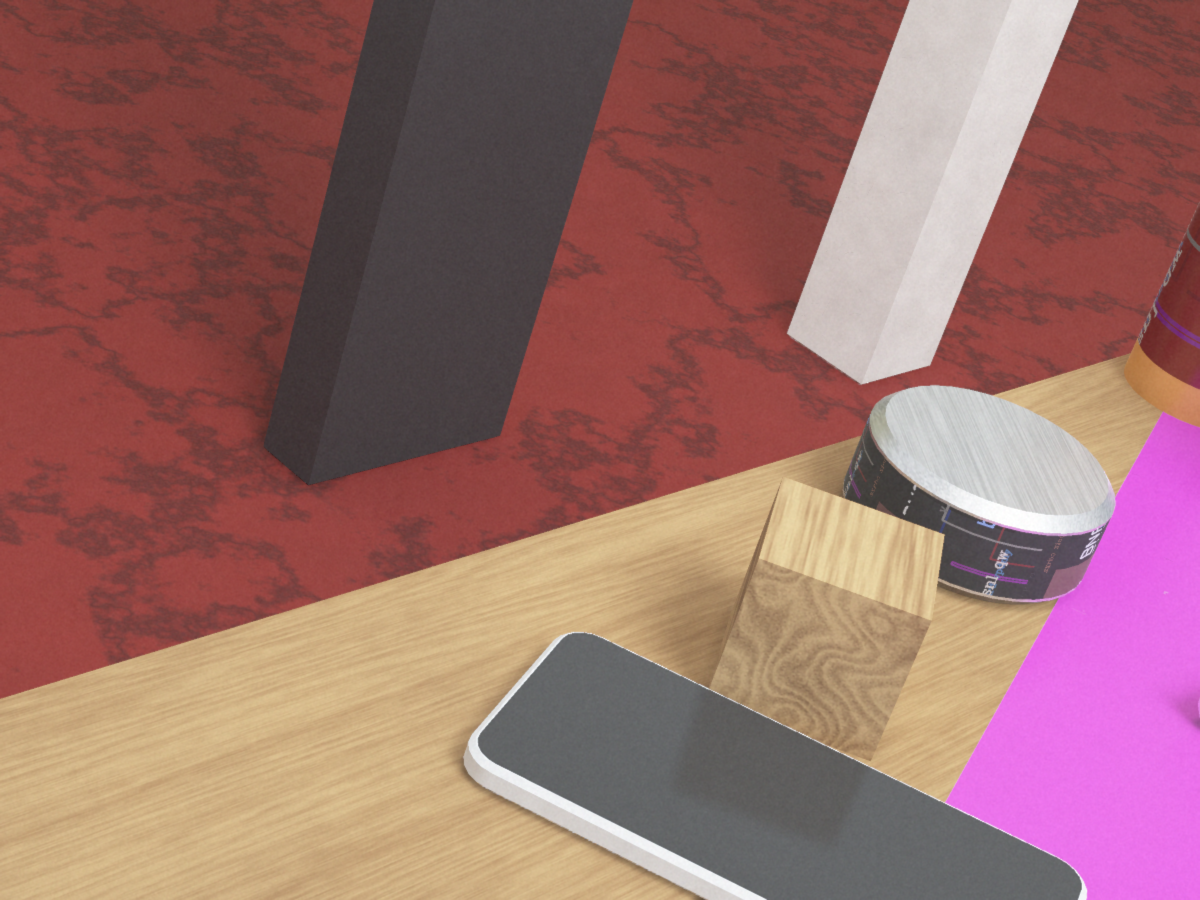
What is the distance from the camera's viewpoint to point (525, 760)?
1.909 feet

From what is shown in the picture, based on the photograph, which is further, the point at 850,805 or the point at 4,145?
the point at 4,145

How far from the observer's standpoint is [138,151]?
2.475 m

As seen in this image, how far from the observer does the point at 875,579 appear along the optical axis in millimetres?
627

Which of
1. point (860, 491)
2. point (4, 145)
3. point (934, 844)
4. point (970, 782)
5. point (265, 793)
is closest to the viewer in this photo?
point (265, 793)

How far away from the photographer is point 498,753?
0.581 m

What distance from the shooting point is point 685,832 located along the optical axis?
0.575 meters

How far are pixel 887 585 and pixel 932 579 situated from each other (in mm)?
17

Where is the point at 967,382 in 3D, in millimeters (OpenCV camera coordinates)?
(413, -76, 2573)

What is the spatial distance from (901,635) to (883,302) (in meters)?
1.847

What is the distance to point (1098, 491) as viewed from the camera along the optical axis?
744 mm

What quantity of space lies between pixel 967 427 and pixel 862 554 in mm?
135

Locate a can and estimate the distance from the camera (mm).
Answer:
(985, 490), 722 mm

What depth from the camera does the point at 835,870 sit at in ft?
1.901

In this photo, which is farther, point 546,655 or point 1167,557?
point 1167,557

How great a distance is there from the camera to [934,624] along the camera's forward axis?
0.713m

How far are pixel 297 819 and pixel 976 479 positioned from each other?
27.2 cm

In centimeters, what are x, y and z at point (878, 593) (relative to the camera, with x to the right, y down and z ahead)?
(7.5, 3.9, 62.1)
